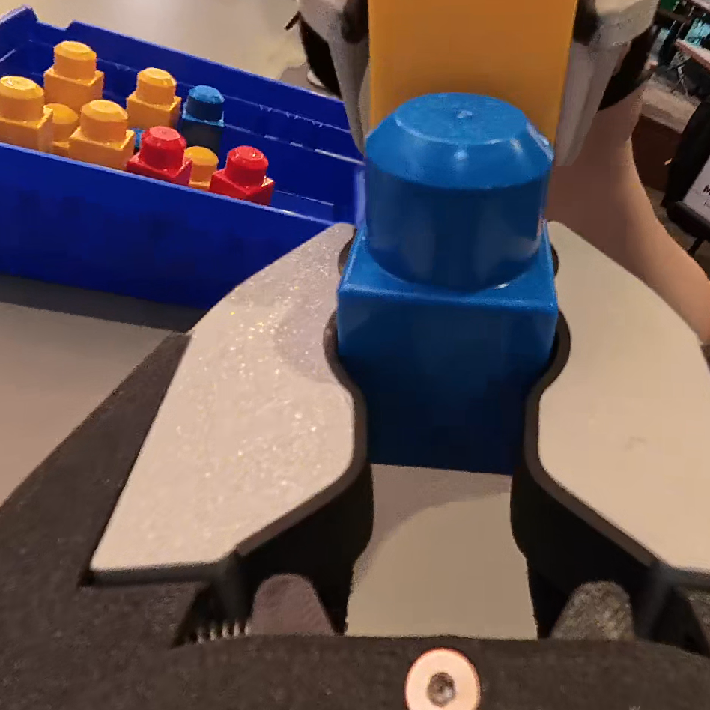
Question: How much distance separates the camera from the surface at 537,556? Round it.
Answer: Relative to the camera, the surface at 537,556 sits at a depth of 8 cm.

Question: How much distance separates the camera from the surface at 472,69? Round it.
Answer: The camera's distance to the surface at 472,69 comes out to 9 cm.

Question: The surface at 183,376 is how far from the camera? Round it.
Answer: The surface at 183,376 has a depth from the camera of 9 cm.

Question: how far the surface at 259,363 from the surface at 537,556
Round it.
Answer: The surface at 259,363 and the surface at 537,556 are 5 cm apart.

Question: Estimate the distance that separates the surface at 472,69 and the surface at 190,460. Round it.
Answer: Straight-line distance, the surface at 472,69 to the surface at 190,460: 7 cm.

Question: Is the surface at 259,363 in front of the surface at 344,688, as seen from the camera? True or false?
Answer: false

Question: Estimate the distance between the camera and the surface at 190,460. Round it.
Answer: The z-distance from the camera to the surface at 190,460 is 8 cm.

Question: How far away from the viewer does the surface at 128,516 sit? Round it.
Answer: From the lens, the surface at 128,516 is about 7 cm away.

